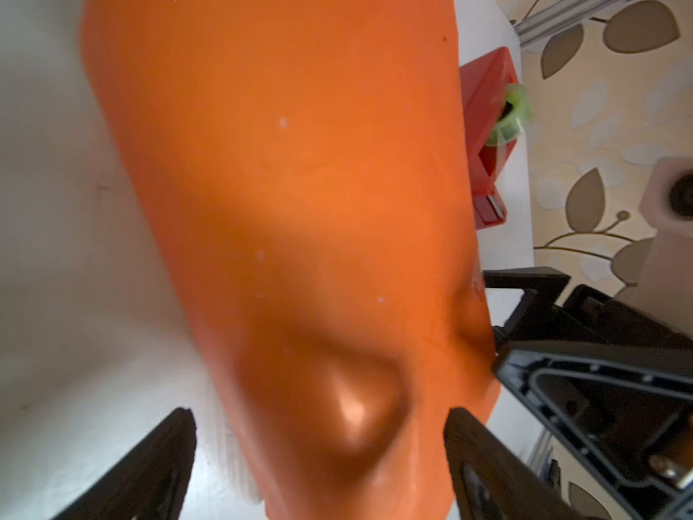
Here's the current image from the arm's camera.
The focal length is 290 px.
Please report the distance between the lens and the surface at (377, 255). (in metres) 0.095 metres
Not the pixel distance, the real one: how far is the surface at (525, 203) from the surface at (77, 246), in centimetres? 63.0 centimetres
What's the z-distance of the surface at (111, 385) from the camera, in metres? 0.104 metres
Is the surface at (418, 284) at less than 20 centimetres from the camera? Yes
